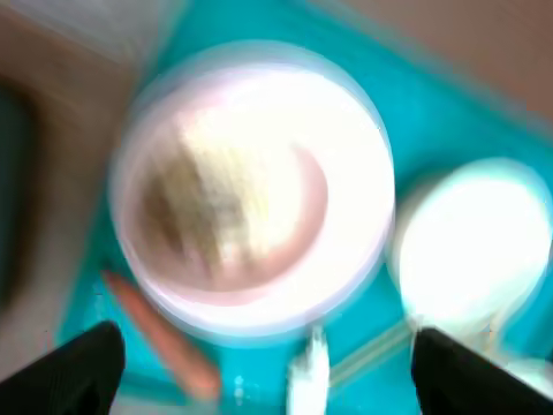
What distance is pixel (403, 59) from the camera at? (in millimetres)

It's 257 millimetres away.

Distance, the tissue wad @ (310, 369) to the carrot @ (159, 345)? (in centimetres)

Roughly 11.5 centimetres in a straight line.

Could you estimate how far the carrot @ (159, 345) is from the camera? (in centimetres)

That's 25.6 centimetres.

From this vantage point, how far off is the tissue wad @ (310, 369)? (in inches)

About 11.3 inches.

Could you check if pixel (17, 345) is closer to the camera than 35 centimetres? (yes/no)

yes

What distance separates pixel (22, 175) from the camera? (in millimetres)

Roughly 230 millimetres.

